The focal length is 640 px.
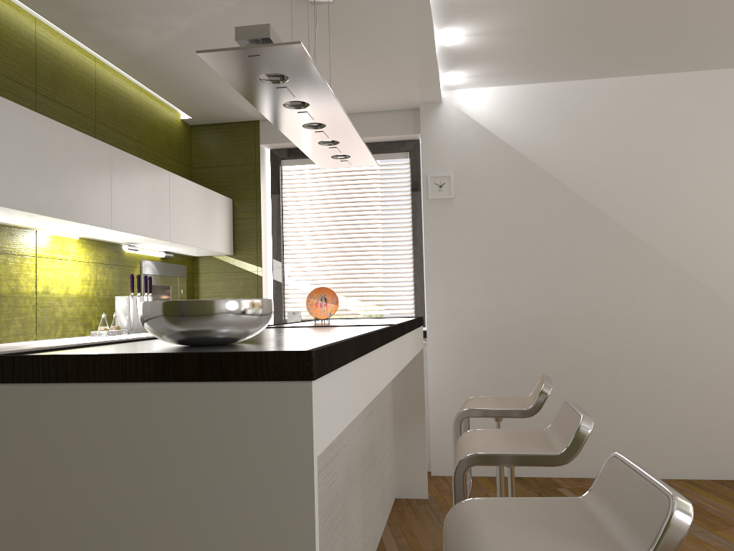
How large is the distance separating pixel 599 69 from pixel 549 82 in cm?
36

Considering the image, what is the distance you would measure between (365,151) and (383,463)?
1692 mm

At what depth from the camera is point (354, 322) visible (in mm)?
3227

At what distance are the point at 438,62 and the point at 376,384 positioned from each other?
9.02 feet

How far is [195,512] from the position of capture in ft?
3.81

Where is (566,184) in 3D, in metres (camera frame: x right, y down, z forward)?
(1.39, -0.64, 4.44)

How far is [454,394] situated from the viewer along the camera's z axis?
4.50 metres

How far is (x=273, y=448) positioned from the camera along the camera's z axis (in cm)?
114

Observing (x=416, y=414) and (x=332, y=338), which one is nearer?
(x=332, y=338)

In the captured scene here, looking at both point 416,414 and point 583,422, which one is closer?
point 583,422

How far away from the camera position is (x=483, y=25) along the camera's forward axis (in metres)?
3.54

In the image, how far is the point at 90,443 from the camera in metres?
1.20

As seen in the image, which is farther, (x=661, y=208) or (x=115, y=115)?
(x=661, y=208)

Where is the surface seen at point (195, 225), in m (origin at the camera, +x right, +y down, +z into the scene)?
(-1.14, -0.33, 4.22)

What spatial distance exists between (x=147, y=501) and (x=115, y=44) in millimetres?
2990

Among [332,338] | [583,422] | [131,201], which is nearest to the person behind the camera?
[332,338]

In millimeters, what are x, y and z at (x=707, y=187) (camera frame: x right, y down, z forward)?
(2299, -594, 4297)

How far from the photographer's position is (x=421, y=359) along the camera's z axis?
4010 millimetres

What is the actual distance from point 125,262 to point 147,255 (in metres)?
0.24

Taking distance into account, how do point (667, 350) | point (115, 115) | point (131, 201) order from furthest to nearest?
point (667, 350) → point (115, 115) → point (131, 201)

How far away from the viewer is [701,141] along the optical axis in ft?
14.2

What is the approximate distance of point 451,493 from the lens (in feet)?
13.4

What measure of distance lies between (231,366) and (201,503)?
255 millimetres
